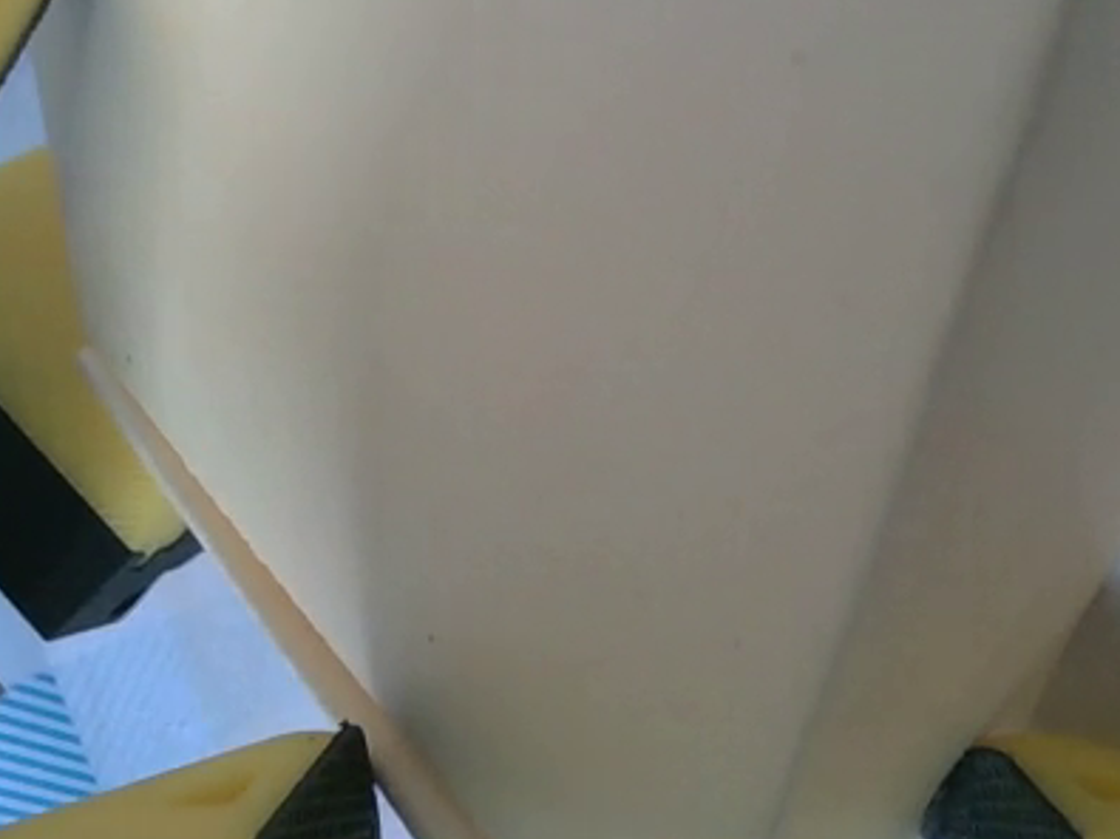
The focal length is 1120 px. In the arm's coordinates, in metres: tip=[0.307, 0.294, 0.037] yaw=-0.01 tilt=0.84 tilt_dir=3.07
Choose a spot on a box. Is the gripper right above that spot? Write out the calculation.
Box: pixel (599, 248)
Spot straight below the gripper: (659, 783)
Error right in the image ≈ 0.009 m (measured in the arm's xy plane; from this camera angle, the point appears left of the landing spot)
Error up in the image ≈ 0.051 m
Image right, in the arm's axes = (cos(yaw), sin(yaw)) = (cos(-0.01), sin(-0.01)) = (1.000, -0.010)
Image up, in the arm's axes = (-sin(yaw), cos(yaw)) = (0.010, 1.000)
Move = error right × image right + error up × image up = 0.009 × (1.000, -0.010) + 0.051 × (0.010, 1.000) = (0.010, 0.051) m
New position = tip + move = (0.307, 0.294) + (0.010, 0.051) = (0.317, 0.345) m
Distance to move = √(0.010² + 0.051²) = 0.052 m
Lined up (within 0.02 m)? 0.052 ≥ 0.02, so no
